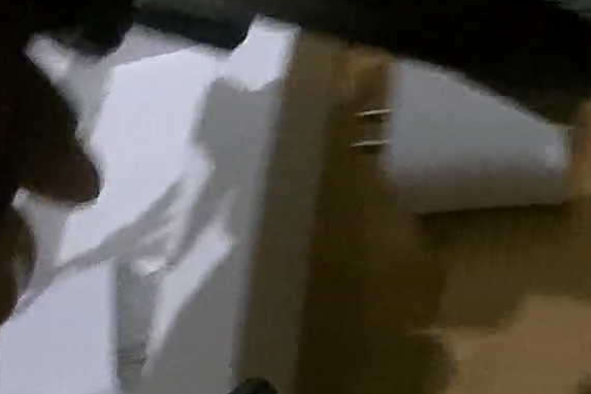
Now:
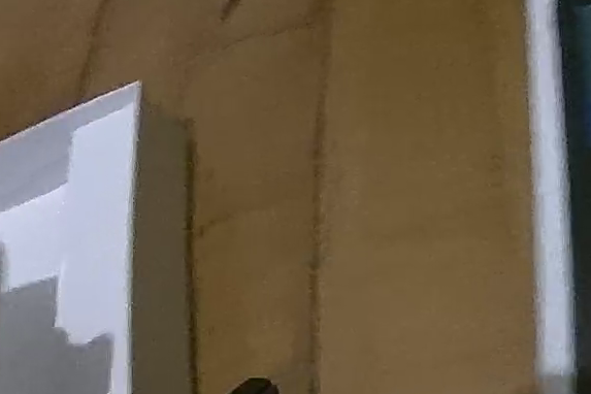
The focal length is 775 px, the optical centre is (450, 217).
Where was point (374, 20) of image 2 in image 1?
out of view
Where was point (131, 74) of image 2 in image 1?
out of view
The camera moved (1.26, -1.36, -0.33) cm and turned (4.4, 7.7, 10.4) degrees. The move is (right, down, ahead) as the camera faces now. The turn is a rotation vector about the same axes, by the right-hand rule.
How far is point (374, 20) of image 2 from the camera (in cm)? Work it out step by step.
Same point in image 1: out of view, so can't triangulate
Depth by eye ≈ 31.5 cm
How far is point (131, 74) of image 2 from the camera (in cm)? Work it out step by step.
Same point in image 1: out of view, so can't triangulate
Depth by eye ≈ 34.0 cm
